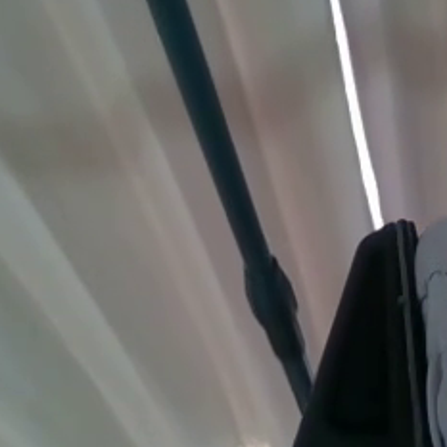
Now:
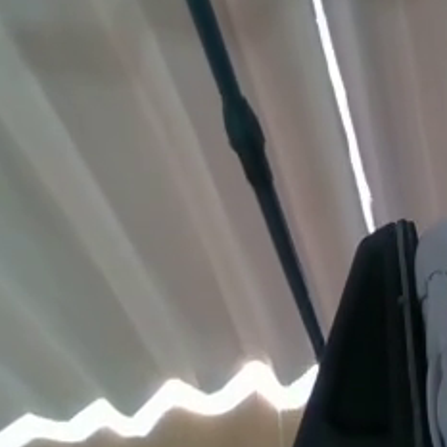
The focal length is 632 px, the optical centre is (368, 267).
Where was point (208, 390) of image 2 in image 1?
out of view
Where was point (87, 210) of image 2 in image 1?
[68, 314]
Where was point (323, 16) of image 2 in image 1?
[357, 108]
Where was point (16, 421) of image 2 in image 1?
out of view
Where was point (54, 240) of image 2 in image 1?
[29, 345]
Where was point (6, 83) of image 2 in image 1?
out of view
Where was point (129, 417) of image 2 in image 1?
out of view
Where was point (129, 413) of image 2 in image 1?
out of view
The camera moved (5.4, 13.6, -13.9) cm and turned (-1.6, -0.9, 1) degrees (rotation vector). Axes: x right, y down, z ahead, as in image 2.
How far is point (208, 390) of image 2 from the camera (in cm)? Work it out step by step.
Same point in image 1: out of view, so can't triangulate
Depth by eye ≈ 132.9 cm
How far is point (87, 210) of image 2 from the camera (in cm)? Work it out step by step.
Same point in image 1: (68, 314)
Lens distortion: small
Corrected for the turn = (68, 314) rotated by (1.6, 0.9, -1) degrees = (81, 301)
Disparity in y = 301 - 210 = 91 px
Pixels from centre = 301 - 267 = 34 px
Depth = (focal length × move down - pixels from centre × move ahead) / disparity = (632 × 13.6 - 34 × (-13.9)) / 91 = (8595.2 - (-472.6)) / 91 = 9067.8 / 91 = 99.6 cm
